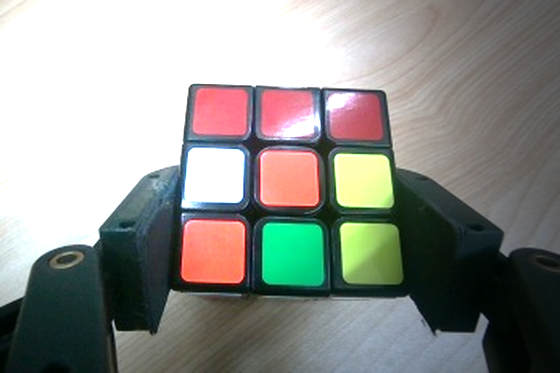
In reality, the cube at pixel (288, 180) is 0.06 m wide.
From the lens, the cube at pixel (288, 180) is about 0.09 m away.
